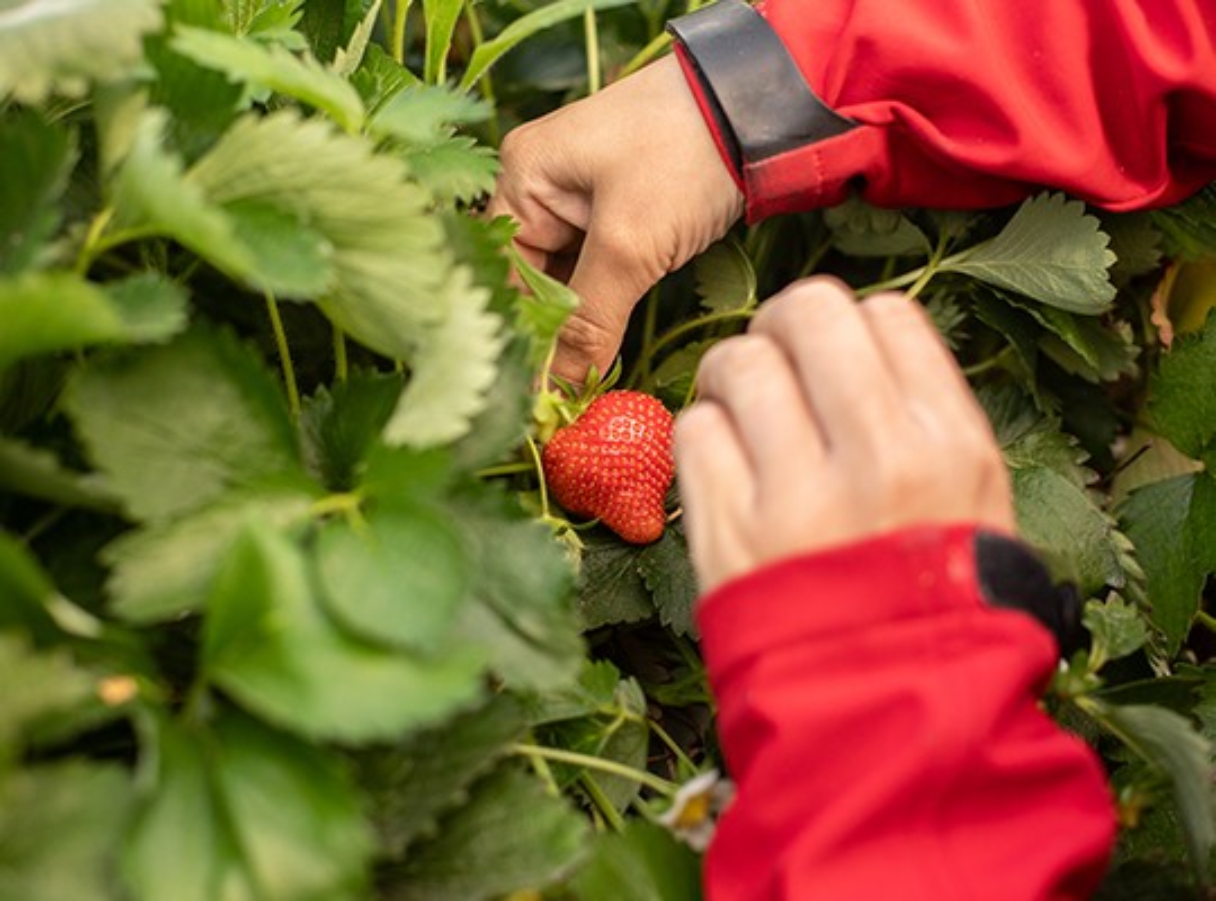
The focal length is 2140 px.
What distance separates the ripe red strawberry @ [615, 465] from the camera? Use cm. 60.7 cm
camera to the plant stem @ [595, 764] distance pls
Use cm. 55.6 cm
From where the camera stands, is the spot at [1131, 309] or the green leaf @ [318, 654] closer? the green leaf @ [318, 654]
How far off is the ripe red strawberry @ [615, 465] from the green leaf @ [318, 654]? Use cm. 18.0 cm
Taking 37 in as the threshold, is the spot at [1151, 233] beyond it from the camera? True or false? false
